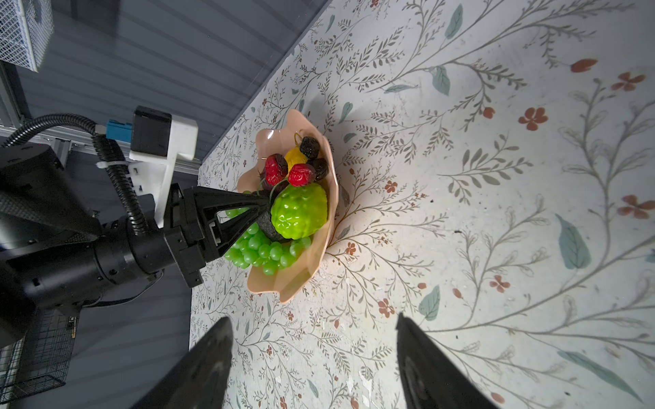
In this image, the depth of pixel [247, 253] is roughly 0.333 meters.
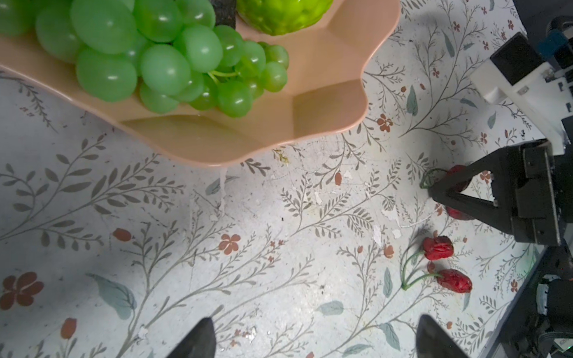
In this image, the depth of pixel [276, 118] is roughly 0.181 meters.
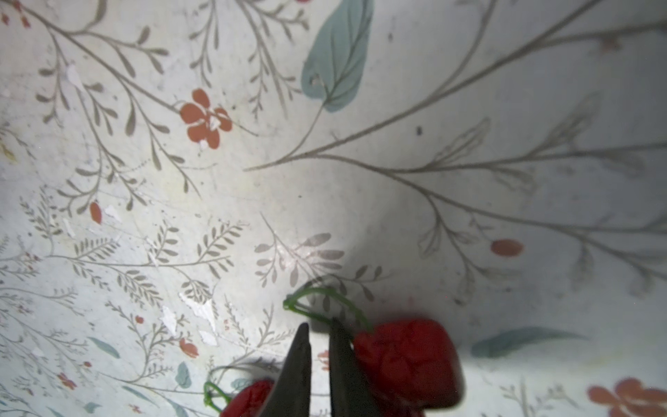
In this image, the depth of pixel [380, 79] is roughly 0.063 meters.
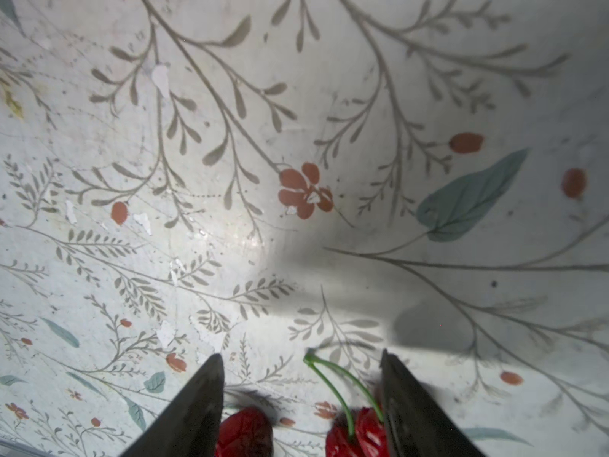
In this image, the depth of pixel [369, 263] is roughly 0.093 meters.
